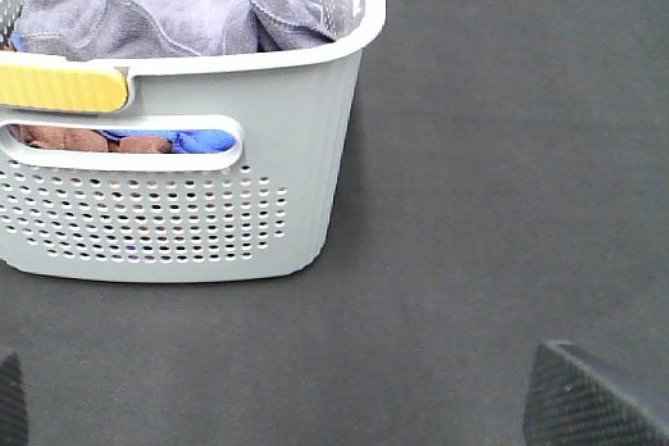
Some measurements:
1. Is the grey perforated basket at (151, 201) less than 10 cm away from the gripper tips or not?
No.
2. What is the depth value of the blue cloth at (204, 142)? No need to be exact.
About 43 cm.
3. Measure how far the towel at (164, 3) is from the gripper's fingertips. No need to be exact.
About 44 cm.
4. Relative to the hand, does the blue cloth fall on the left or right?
Left.
